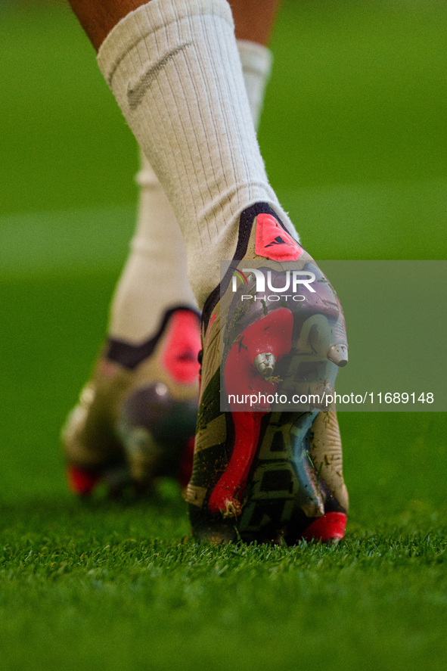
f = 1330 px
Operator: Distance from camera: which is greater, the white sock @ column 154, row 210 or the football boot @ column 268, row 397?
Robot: The white sock.
